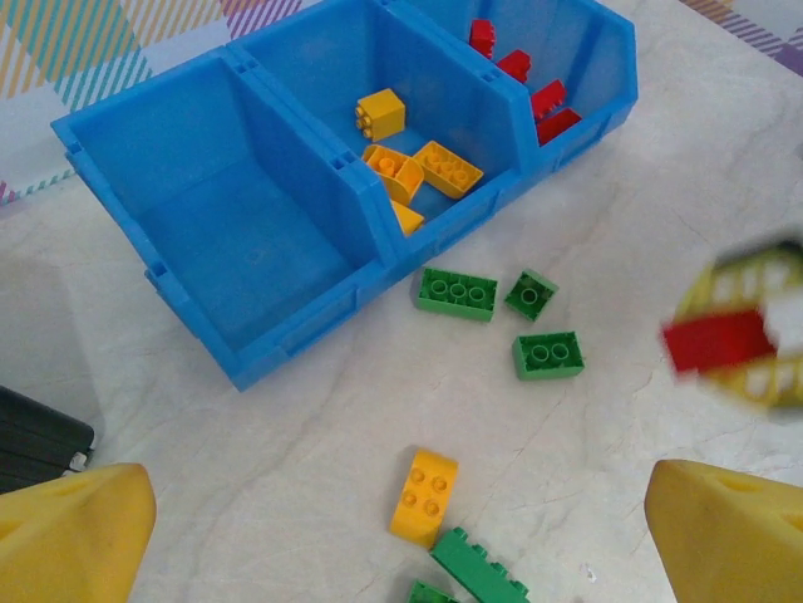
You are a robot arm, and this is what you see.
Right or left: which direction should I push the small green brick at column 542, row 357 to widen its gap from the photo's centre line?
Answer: Right
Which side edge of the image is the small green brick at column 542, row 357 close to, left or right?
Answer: Right
